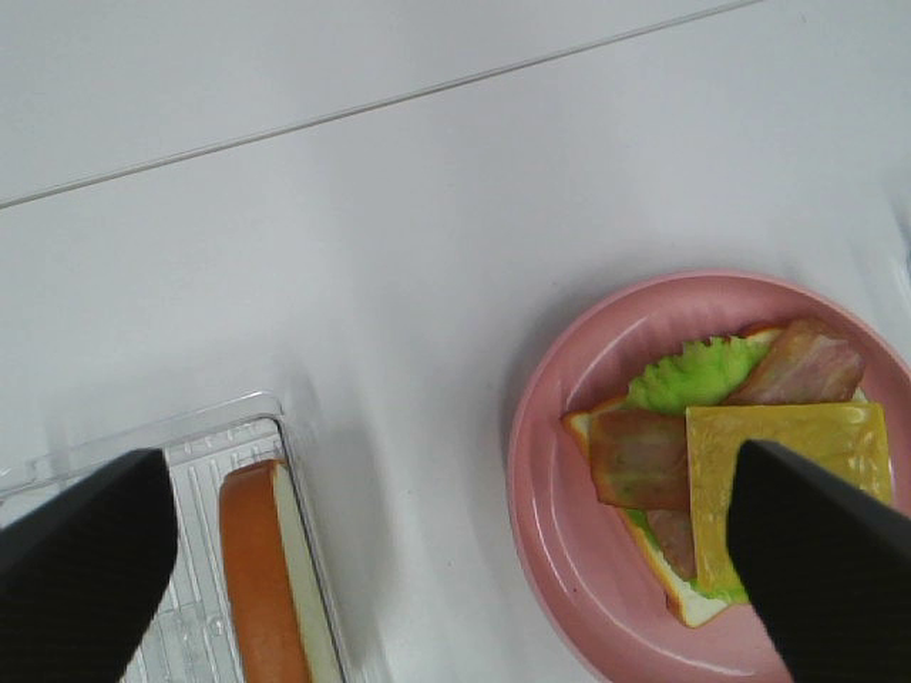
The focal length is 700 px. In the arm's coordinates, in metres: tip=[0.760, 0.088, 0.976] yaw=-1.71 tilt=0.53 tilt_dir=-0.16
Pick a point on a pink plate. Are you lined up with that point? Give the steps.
Pink plate: at (592, 582)
Where the gripper would land: (435, 448)
Gap right in the picture ≈ 0.077 m
Gap up in the picture ≈ -0.063 m
Picture right, in the arm's axes = (cos(yaw), sin(yaw)) = (cos(-1.71), sin(-1.71)) = (-0.139, -0.990)
Picture up, in the arm's axes = (-sin(yaw), cos(yaw)) = (0.990, -0.139)
Move = gap right · picture right + gap up · picture up = 0.077 · (-0.139, -0.990) + (-0.063) · (0.990, -0.139) = (-0.073, -0.067) m
New position = tip + move = (0.760, 0.088) + (-0.073, -0.067) = (0.687, 0.021) m
Distance to move = √((-0.073)² + (-0.067)²) = 0.099 m
Lined up (within 0.02 m)? 0.099 ≥ 0.02, so no
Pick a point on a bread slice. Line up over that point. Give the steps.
Bread slice: at (271, 576)
Where the gripper would land: (435, 448)
Gap right in the picture ≈ -0.052 m
Gap up in the picture ≈ -0.035 m
Picture right, in the arm's axes = (cos(yaw), sin(yaw)) = (cos(-1.71), sin(-1.71)) = (-0.139, -0.990)
Picture up, in the arm's axes = (-sin(yaw), cos(yaw)) = (0.990, -0.139)
Move = gap right · picture right + gap up · picture up = -0.052 · (-0.139, -0.990) + (-0.035) · (0.990, -0.139) = (-0.027, 0.056) m
New position = tip + move = (0.760, 0.088) + (-0.027, 0.056) = (0.733, 0.144) m
Distance to move = √((-0.027)² + 0.056²) = 0.062 m
Lined up already (within 0.02 m)? 0.062 ≥ 0.02, so no
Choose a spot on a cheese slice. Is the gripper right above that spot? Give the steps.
Cheese slice: at (840, 434)
Where the gripper would land: (435, 448)
Gap right in the picture ≈ 0.184 m
Gap up in the picture ≈ 0.010 m
Picture right, in the arm's axes = (cos(yaw), sin(yaw)) = (cos(-1.71), sin(-1.71)) = (-0.139, -0.990)
Picture up, in the arm's axes = (-sin(yaw), cos(yaw)) = (0.990, -0.139)
Move = gap right · picture right + gap up · picture up = 0.184 · (-0.139, -0.990) + 0.010 · (0.990, -0.139) = (-0.016, -0.184) m
New position = tip + move = (0.760, 0.088) + (-0.016, -0.184) = (0.744, -0.096) m
Distance to move = √((-0.016)² + (-0.184)²) = 0.185 m
Lined up (within 0.02 m)? 0.185 ≥ 0.02, so no
